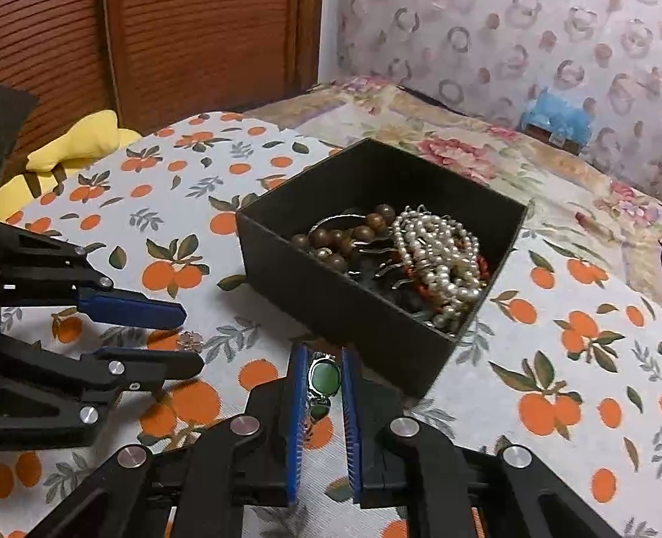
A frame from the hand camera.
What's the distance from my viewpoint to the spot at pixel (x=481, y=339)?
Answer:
Estimated at 204 millimetres.
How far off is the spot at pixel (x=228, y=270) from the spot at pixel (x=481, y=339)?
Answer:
approx 166 millimetres
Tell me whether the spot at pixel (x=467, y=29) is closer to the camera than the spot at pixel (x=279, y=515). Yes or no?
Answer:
no
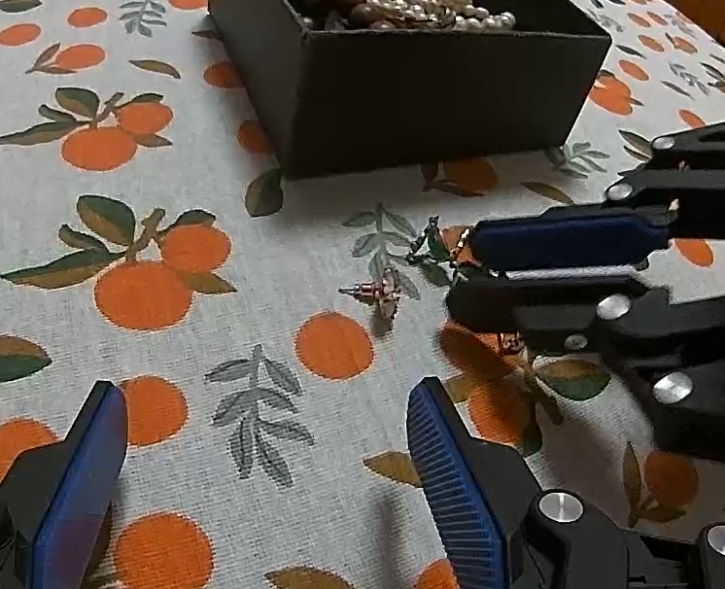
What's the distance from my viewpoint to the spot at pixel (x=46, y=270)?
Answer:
Estimated at 156 millimetres.
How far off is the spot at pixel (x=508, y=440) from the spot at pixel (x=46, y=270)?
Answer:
approx 139 millimetres
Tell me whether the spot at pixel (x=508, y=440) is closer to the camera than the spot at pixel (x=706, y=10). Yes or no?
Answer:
yes
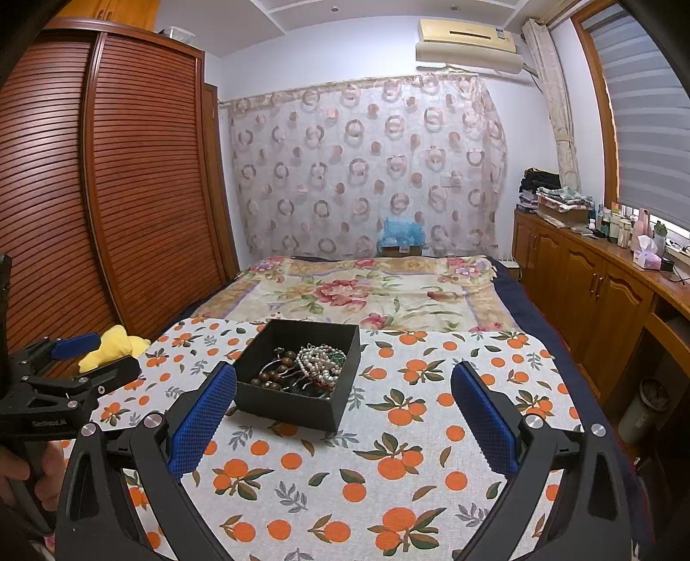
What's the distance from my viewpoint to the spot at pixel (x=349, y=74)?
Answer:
Estimated at 1617 millimetres.
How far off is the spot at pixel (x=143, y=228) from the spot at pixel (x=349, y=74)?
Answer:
approx 1894 millimetres
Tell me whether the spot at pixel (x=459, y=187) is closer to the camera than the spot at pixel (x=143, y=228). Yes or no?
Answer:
no
